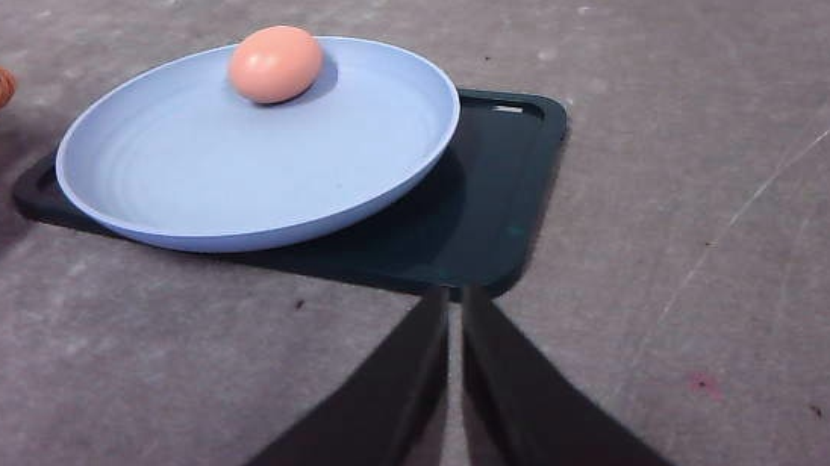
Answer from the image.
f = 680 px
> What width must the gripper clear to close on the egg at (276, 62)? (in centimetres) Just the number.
5
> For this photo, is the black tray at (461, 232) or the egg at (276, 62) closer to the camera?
black tray
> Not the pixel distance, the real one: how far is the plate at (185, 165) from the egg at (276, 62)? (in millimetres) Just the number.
77
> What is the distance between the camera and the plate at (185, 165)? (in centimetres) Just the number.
36
